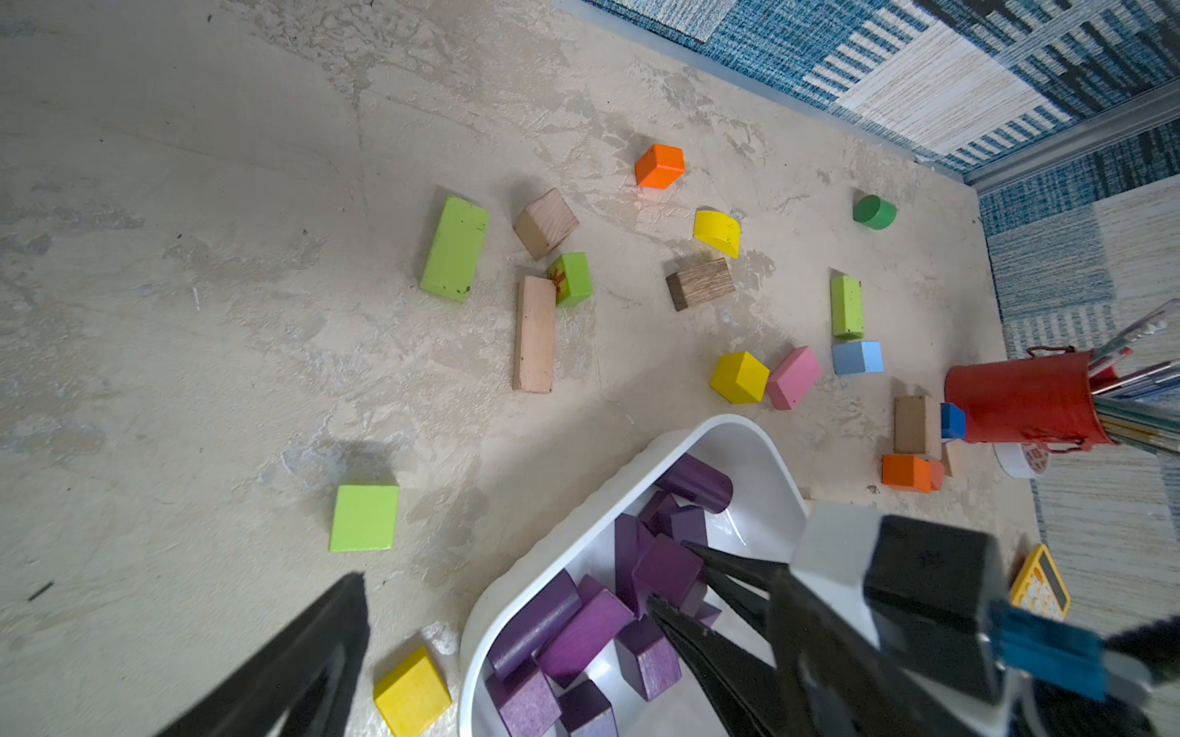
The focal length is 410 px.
- Seen from the wrist camera, is moving the white storage bin at pixel <759, 526> toward the lime-green block at pixel <448, 274> a move to the right or to the left?
= left
- The lime-green block at pixel <448, 274> doesn't move. Which direction in the frame, up or down, does the white storage bin at pixel <759, 526> have to travel to reach it?
= up
- Is the gripper opening of 10 millimetres too narrow to fit around the lime-green block at pixel <448, 274>? (Y/N)
= Y.
